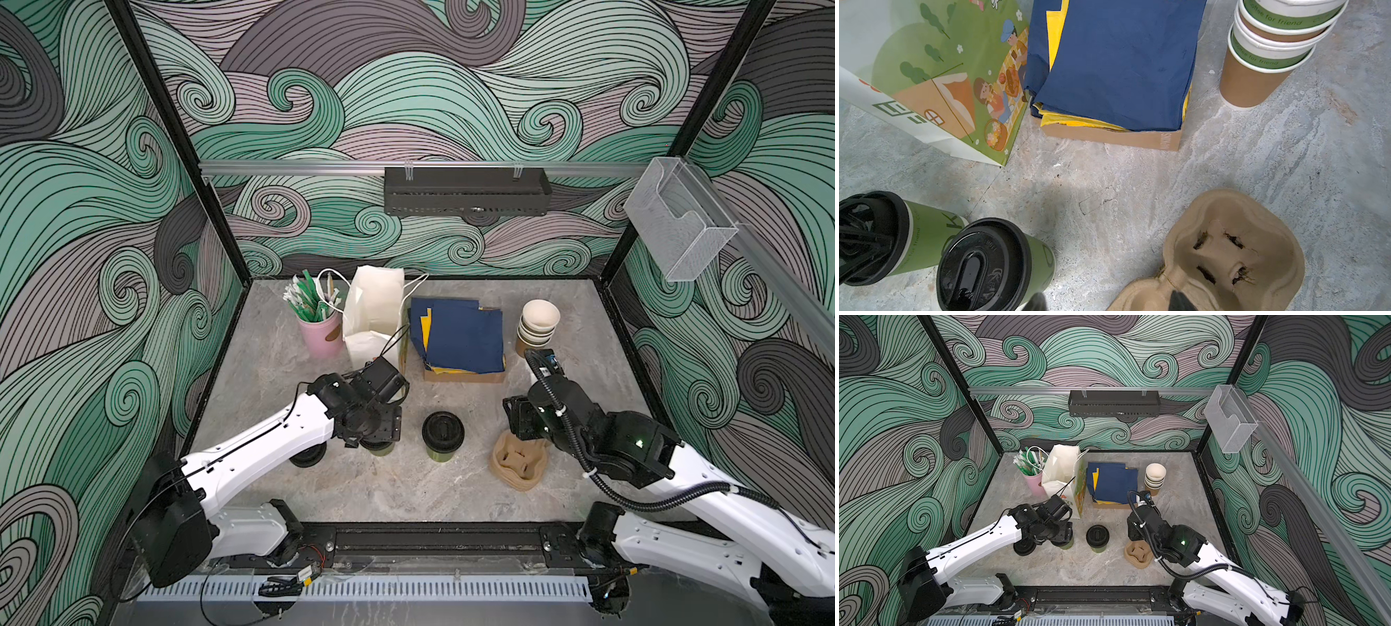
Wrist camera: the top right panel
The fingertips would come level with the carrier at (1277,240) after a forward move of 4.1 inches.
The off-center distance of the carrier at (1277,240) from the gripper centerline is 6.3 inches to the right.
